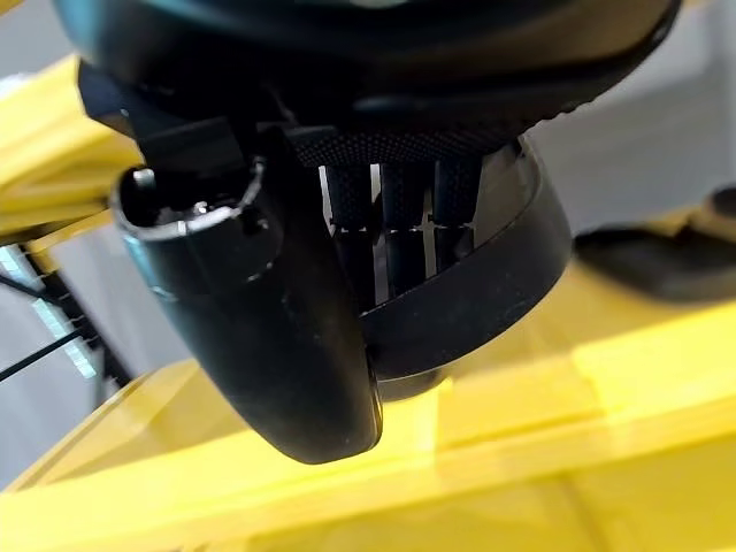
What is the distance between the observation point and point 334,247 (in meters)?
0.080

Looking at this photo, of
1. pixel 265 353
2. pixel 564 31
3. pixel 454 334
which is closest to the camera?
pixel 564 31

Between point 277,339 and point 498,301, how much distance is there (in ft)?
0.190

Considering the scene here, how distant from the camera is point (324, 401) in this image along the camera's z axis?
0.078 metres

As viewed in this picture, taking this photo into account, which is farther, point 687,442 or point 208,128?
point 687,442

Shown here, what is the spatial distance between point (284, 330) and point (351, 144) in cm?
3.7

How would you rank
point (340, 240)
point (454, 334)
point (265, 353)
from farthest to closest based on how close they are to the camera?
1. point (340, 240)
2. point (454, 334)
3. point (265, 353)

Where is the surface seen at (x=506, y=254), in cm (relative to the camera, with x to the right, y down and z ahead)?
(3.6, -0.8, 8.9)

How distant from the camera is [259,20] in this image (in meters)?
0.040

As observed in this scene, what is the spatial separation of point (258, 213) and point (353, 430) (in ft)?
0.187

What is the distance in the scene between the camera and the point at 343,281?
0.080 metres

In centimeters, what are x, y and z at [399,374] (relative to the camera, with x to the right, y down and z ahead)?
(0.9, 2.3, 9.3)

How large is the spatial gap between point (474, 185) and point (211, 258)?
81mm

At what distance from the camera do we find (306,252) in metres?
0.070

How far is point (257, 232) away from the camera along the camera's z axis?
0.199ft

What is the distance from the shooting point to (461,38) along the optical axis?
0.150 feet

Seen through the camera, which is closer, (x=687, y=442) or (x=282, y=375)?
(x=282, y=375)

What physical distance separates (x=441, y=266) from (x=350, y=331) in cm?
4.6

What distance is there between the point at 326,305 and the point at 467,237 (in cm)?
6.4

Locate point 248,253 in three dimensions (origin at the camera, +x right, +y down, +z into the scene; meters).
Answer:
(-0.021, -0.006, 0.061)

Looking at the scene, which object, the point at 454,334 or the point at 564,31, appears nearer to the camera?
the point at 564,31

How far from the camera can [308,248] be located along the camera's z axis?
0.070 metres

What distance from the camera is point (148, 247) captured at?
0.170 ft
